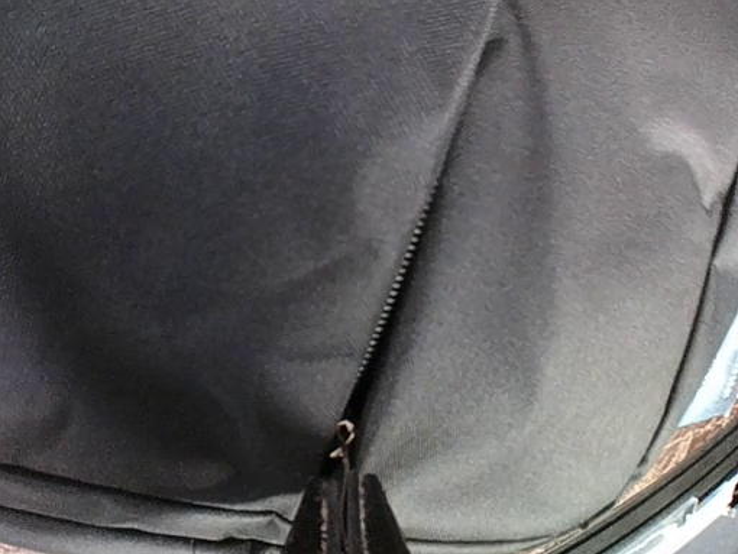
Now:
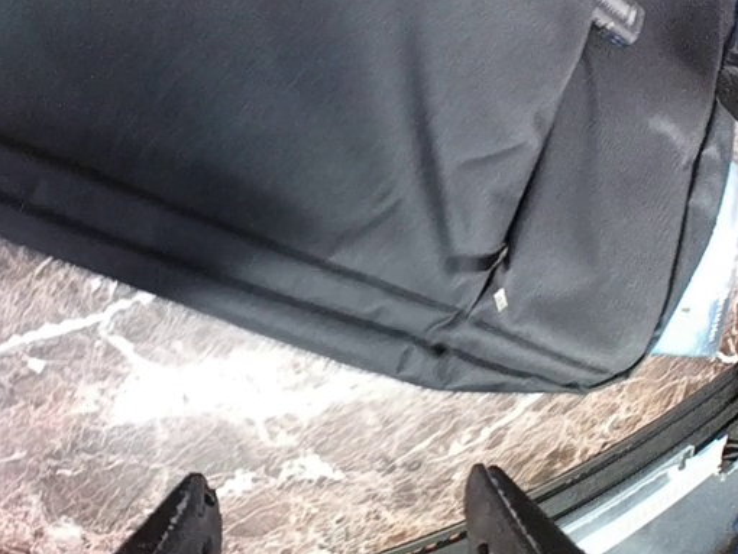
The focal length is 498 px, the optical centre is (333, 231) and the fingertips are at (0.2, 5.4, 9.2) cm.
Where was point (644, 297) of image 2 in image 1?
[621, 433]
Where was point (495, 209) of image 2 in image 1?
[320, 374]
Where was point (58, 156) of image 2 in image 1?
out of view
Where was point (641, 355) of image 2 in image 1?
[611, 501]
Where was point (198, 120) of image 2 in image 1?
out of view
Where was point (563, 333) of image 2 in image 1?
[473, 511]
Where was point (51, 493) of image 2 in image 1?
out of view
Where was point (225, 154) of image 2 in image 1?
out of view
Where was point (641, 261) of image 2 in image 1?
[620, 382]
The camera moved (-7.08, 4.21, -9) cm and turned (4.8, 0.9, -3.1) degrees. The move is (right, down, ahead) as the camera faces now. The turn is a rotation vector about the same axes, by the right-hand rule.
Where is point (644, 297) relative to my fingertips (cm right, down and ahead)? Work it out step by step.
In image 1: (621, 433)
Lens distortion: too large to triangulate
Estimated depth ≈ 20.7 cm
Right of the camera ≈ 15.1 cm
Down from the camera ≈ 3.2 cm
From the fingertips = (right, down, depth) − fingertips = (15.1, 3.2, 20.7) − (0.2, 5.4, 9.2) = (14.9, -2.2, 11.5) cm
Is that point where the fingertips would close? no
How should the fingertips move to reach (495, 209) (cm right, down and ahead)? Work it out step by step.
In image 1: (320, 374)
Lens distortion: small
Without the rotation = (320, 374) rotated by (-4.8, -0.9, 3.1) degrees = (303, 419)
Disparity in y = 419 − 209 = 210 px
Pixels from centre = 419 − 231 = 188 px
Depth = (focal length × move down − pixels from centre × move ahead) / disparity = (498 × 4.21 − 188 × (-9)) / 210 = (2096.58 − (-1692)) / 210 = 3788.58 / 210 = 18.0 cm
Right of the camera ≈ 6.1 cm
Down from the camera ≈ -0.9 cm
From the fingertips = (right, down, depth) − fingertips = (6.1, -0.9, 18.0) − (0.2, 5.4, 9.2) = (5.9, -6.3, 8.8) cm
Is that point where the fingertips would close? no
